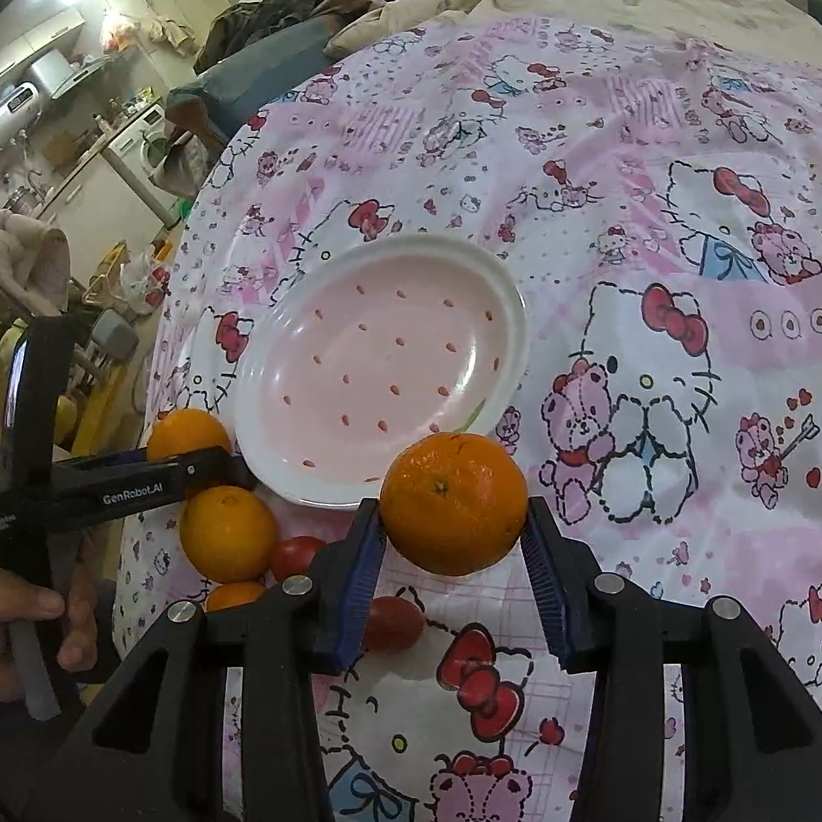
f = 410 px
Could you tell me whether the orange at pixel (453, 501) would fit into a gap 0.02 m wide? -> No.
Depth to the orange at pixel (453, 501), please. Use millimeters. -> It's about 103 mm away.
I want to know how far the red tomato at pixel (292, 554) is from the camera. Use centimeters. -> 19.2 cm.
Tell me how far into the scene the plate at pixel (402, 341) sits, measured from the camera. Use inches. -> Maybe 10.3 in.
